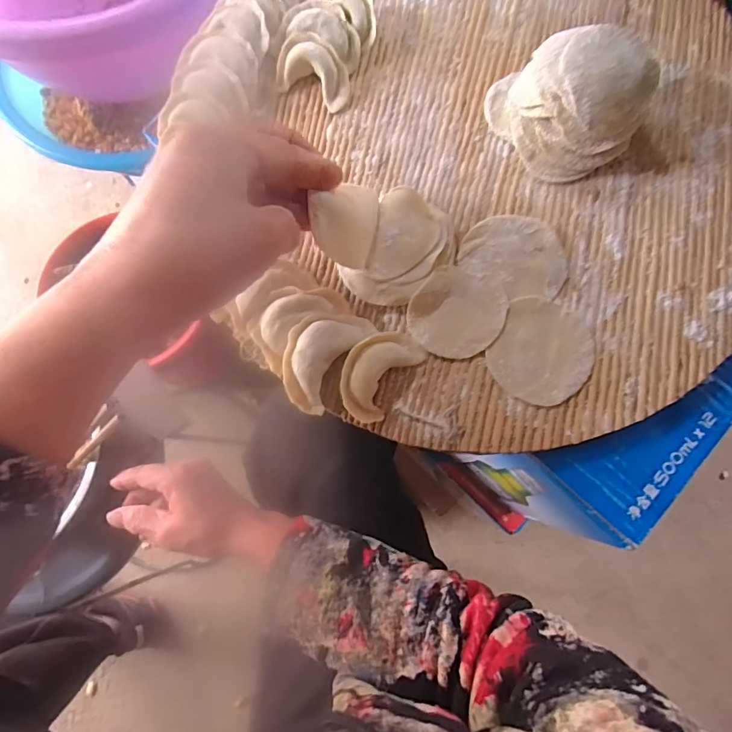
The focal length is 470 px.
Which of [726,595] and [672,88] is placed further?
[726,595]

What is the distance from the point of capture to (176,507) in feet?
1.280

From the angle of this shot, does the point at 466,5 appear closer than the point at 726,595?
Yes

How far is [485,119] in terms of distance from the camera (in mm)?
310

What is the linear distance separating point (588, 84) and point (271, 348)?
23.0 cm

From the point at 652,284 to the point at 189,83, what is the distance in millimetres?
327

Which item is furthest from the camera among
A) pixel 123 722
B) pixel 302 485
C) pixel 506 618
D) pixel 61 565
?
pixel 123 722

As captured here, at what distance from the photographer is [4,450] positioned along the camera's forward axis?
0.168 metres

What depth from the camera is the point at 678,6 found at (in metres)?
0.324

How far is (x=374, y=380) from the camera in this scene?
26.9cm

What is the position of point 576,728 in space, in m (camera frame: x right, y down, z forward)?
(0.098, 0.168, 0.218)

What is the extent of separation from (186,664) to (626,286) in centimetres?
95.5

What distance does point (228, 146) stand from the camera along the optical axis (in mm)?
198

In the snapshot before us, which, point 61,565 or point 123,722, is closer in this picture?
point 61,565

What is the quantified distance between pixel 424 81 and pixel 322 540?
341 mm

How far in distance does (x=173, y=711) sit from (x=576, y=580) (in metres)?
0.771

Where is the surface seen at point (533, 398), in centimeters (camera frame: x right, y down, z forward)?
(9.6, 1.9, 27.0)

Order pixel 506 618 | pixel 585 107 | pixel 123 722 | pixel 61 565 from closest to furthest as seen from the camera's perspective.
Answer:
pixel 585 107, pixel 506 618, pixel 61 565, pixel 123 722

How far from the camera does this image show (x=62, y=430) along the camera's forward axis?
187mm

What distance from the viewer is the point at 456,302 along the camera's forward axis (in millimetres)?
280

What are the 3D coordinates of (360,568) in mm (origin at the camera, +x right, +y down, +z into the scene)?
(-4, 152, 353)

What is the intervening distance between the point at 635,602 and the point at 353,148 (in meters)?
0.978

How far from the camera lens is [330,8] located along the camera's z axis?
0.314 m
